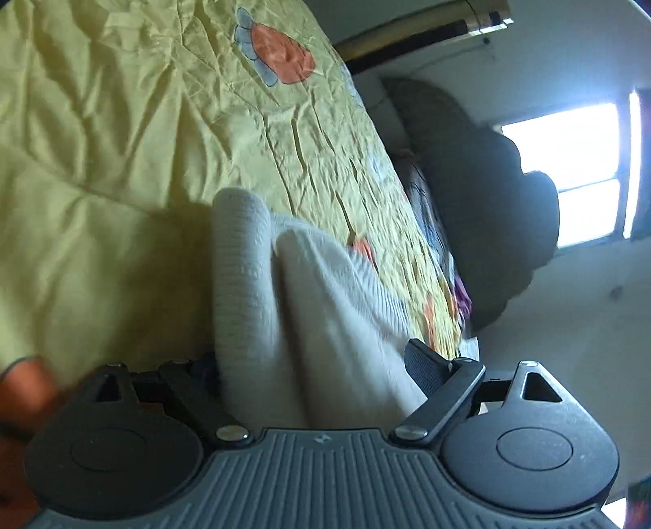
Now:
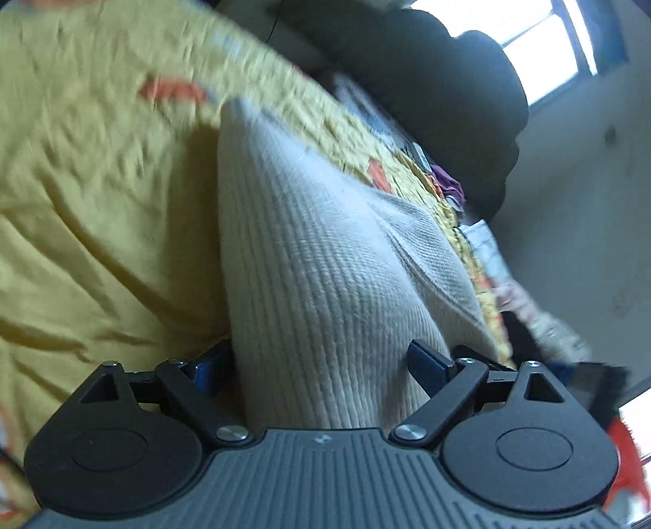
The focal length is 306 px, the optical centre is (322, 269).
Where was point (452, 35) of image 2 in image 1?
[523, 169]
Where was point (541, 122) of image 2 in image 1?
[559, 265]
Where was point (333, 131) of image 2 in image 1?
[415, 270]
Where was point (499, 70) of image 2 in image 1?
[546, 212]
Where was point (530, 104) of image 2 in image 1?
[559, 247]
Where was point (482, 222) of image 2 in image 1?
[476, 340]
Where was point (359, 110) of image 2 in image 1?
[423, 219]
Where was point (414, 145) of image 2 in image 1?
[448, 255]
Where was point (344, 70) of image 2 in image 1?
[420, 163]
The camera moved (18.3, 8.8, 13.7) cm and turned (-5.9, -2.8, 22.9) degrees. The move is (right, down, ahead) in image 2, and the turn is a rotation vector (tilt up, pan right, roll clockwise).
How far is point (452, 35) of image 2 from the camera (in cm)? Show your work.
Same point in image 1: (523, 169)
Lens distortion: too large to triangulate
Estimated depth ~ 106.9 cm
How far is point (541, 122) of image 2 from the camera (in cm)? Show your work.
Same point in image 1: (559, 265)
Lens distortion: too large to triangulate
Estimated depth ~ 148.0 cm
